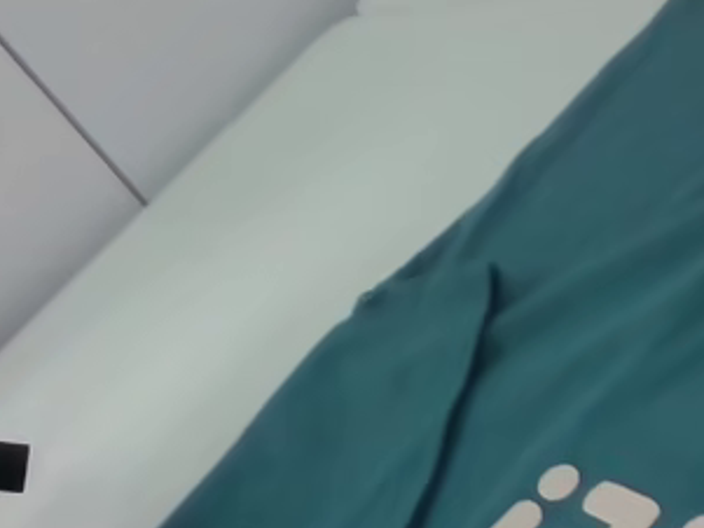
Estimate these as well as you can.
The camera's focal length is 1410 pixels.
**Where along the depth axis is the spot at (x=97, y=456), counting from the camera, in centimetres?**
68

**Is the spot at (x=700, y=461) more remote from the camera than the spot at (x=532, y=339)?**
Nope.

**How far are the spot at (x=642, y=234) and the spot at (x=550, y=253) from each other, in centimetres?**
4

**Using depth, how far is the spot at (x=700, y=461) from the spot at (x=377, y=57), in centimetres?**
51

**distance from camera to the spot at (x=40, y=276), in centimetres?**
92

